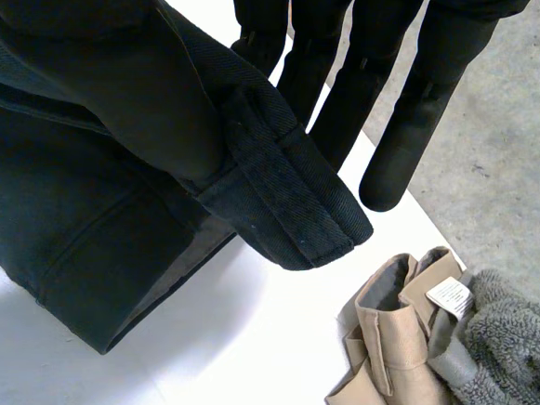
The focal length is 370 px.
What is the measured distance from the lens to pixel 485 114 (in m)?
0.542

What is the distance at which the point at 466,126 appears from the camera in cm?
56.0

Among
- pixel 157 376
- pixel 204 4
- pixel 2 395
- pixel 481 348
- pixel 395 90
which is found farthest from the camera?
pixel 395 90

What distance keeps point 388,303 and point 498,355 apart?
4.49 inches

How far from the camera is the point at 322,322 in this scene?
0.941 feet

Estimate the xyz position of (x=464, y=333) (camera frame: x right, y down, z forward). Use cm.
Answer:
(13.6, 9.2, 25.5)

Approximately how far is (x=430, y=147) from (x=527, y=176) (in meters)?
0.141

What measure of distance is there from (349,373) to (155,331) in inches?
6.13

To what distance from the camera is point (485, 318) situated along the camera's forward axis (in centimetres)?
24.3

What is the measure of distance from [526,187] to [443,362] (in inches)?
16.85

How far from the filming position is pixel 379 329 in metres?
0.248

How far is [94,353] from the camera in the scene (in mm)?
171

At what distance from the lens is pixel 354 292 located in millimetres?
339

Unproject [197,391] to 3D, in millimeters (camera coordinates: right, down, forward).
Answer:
(-38, 100, 194)

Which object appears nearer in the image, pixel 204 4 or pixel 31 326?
pixel 31 326

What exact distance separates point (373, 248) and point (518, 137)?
0.309 meters

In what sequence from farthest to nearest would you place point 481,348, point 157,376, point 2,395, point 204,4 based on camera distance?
1. point 204,4
2. point 481,348
3. point 157,376
4. point 2,395

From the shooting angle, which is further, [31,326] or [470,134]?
[470,134]

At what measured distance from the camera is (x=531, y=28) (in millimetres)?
489

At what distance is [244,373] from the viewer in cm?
21.8

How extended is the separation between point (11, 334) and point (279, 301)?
0.541ft

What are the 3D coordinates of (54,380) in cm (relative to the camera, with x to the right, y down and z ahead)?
(-9.2, 7.6, 15.5)

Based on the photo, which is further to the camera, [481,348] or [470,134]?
[470,134]
